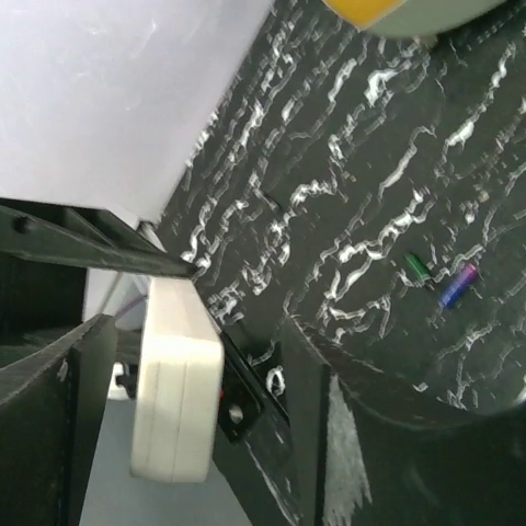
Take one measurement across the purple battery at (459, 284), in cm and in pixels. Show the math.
Physical size ≈ 4.3 cm
Endpoints: (443, 304), (475, 266)
Size in the image = √((475 - 443)² + (304 - 266)²) = 50 px
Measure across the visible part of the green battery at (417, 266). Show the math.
Physical size ≈ 3.8 cm
Endpoints: (410, 253), (430, 287)
Size in the image = √((430 - 410)² + (287 - 253)²) = 39 px
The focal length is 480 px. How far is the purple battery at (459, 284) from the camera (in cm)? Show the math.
Distance = focal length · physical size / size in the image = 480 · 4.3 / 50 = 41.3 cm
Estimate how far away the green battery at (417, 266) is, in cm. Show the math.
Distance = focal length · physical size / size in the image = 480 · 3.8 / 39 = 46.8 cm
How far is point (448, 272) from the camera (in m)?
0.435
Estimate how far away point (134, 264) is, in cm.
21.6
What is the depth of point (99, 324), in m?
0.132
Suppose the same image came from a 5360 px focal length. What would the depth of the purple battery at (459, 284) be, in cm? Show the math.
Distance = focal length · physical size / size in the image = 5360 · 4.3 / 50 = 461.0 cm
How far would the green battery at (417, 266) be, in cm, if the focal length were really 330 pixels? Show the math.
Distance = focal length · physical size / size in the image = 330 · 3.8 / 39 = 32.2 cm
